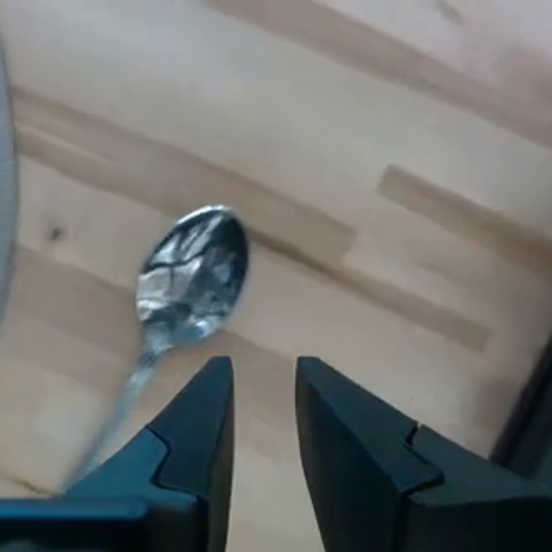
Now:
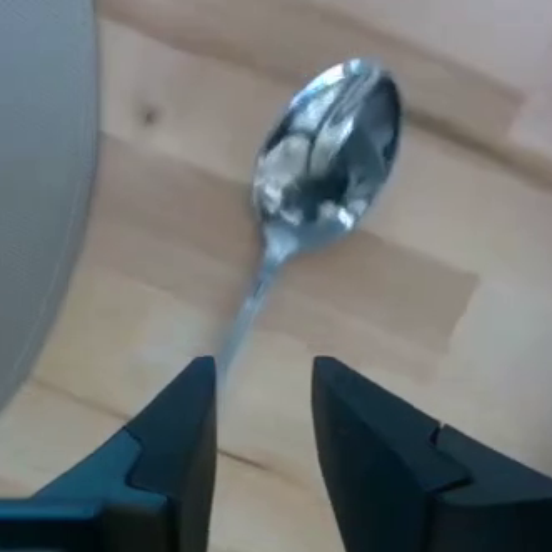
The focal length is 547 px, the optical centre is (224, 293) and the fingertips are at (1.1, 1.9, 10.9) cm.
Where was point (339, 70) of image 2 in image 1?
[205, 210]
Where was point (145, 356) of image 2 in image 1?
[45, 431]
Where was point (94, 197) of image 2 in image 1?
[8, 297]
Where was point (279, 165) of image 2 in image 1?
[156, 279]
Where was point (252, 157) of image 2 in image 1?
[136, 271]
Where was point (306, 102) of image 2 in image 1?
[178, 232]
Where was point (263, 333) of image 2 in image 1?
[144, 414]
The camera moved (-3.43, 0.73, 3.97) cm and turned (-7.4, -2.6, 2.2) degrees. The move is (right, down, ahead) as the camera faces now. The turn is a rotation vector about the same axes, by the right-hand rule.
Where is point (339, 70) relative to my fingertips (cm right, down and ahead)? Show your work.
In image 1: (205, 210)
Lens distortion: small
Corrected for the turn = (205, 210) rotated by (7.4, 2.6, -2.2) degrees = (225, 136)
Shift in x = 225 - 339 = -114 px
Pixels from centre = 225 - 224 = 1 px
Depth = (focal length * move right - pixels from centre * move ahead) / shift = (547 * (-3.43) - 1 * 3.97) / (-114) = (-1876.21 - 3.97) / (-114) = -1880.18 / (-114) = 16.5 cm
Right of the camera = (x - centre x) * depth / focal length = (339 - 224) * 16.5 / 547 = 3.5 cm
Down from the camera = (y - centre y) * depth / focal length = (70 - 293) * 16.5 / 547 = -6.7 cm
Offset = (right, down, depth) - fingertips = (3.5, -6.7, 16.5) - (1.1, 1.9, 10.9) = (2.4, -8.6, 5.6) cm
Would the fingertips close on that exact spot? no
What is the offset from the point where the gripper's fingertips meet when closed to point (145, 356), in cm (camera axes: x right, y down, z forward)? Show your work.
In image 1: (45, 431)
Lens distortion: small
Corrected for the turn = (45, 431) rotated by (7.4, 2.6, -2.2) degrees = (80, 363)
Shift in x = 80 - 145 = -65 px
Pixels from centre = 80 - 224 = -144 px
Depth = (focal length * move right - pixels from centre * move ahead) / shift = (547 * (-3.43) - (-144) * 3.97) / (-65) = (-1876.21 - (-571.68)) / (-65) = -1304.53 / (-65) = 20.1 cm
Right of the camera = (x - centre x) * depth / focal length = (145 - 224) * 20.1 / 547 = -2.9 cm
Down from the camera = (y - centre y) * depth / focal length = (356 - 293) * 20.1 / 547 = 2.3 cm
Offset = (right, down, depth) - fingertips = (-2.9, 2.3, 20.1) - (1.1, 1.9, 10.9) = (-4.0, 0.4, 9.2) cm
Would the fingertips close on that exact spot? no
